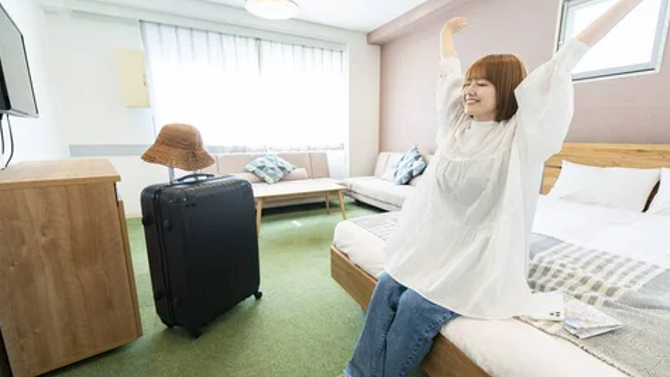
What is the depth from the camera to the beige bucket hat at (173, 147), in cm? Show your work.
Edges: (145, 150), (213, 164)
Physical size across the line of sight ≈ 34.3 cm
Size in pixels = √((213 - 145)² + (164 - 150)²) = 69 px
Focal length ≈ 300 px
Depth = focal length × physical size / size in pixels = 300 × 34.3 / 69 = 149.1 cm
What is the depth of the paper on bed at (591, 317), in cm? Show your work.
Edges: (566, 300), (619, 328)
Physical size across the line of sight ≈ 15.9 cm
Size in pixels = √((619 - 566)² + (328 - 300)²) = 60 px
Depth = focal length × physical size / size in pixels = 300 × 15.9 / 60 = 79.5 cm
